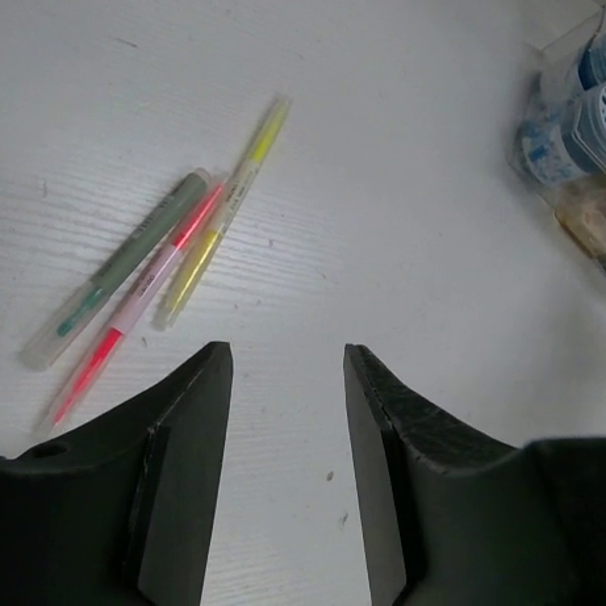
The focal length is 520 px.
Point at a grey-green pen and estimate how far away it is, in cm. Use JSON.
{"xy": [67, 324], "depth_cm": 22.1}
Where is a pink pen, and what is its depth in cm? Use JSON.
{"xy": [168, 256], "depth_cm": 25.1}
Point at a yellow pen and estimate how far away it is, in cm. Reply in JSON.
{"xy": [239, 184], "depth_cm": 28.0}
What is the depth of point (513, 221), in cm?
43.1
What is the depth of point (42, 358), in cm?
21.5
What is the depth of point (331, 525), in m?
0.29
